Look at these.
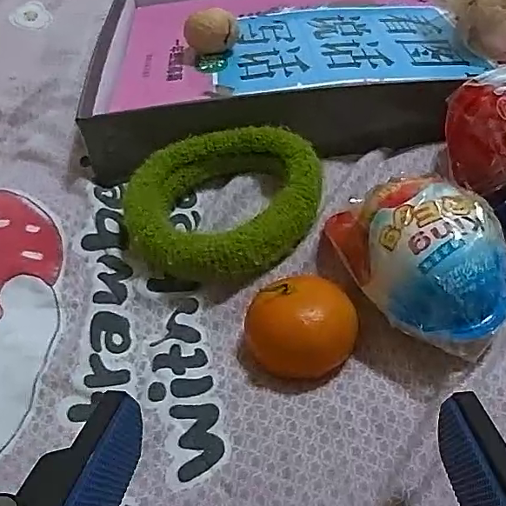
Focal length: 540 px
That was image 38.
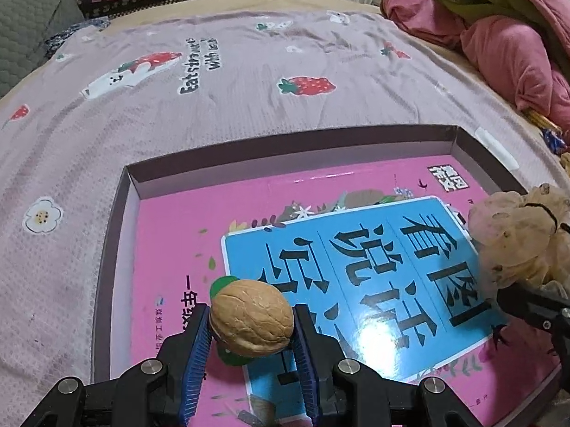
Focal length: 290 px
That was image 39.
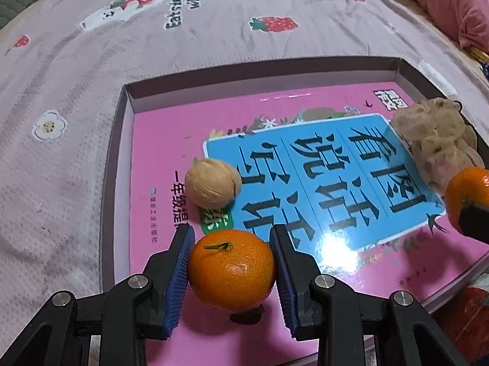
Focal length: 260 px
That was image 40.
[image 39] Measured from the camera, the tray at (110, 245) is 14.9 cm away.
